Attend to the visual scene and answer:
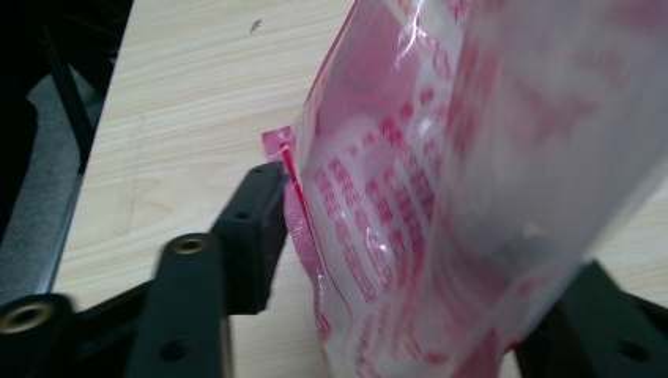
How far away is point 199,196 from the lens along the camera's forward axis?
17.9 centimetres

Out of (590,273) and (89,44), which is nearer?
(590,273)

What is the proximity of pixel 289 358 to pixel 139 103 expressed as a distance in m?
0.19

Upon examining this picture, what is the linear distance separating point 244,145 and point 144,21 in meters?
0.18

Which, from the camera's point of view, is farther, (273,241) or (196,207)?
(196,207)

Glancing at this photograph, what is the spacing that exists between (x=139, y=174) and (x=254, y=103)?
0.255 ft

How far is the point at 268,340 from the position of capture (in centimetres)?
13.8

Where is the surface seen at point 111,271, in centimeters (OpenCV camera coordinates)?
(-10.8, 4.0, 16.5)

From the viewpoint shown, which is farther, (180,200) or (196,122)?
(196,122)

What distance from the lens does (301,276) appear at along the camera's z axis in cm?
14.8

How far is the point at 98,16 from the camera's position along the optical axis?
3.636 feet

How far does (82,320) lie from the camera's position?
0.06m

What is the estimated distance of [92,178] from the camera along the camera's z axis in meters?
0.20

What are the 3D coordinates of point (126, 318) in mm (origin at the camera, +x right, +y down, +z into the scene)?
(-39, 24, 63)

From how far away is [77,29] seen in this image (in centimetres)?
105.6

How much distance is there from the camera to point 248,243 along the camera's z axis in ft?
0.25
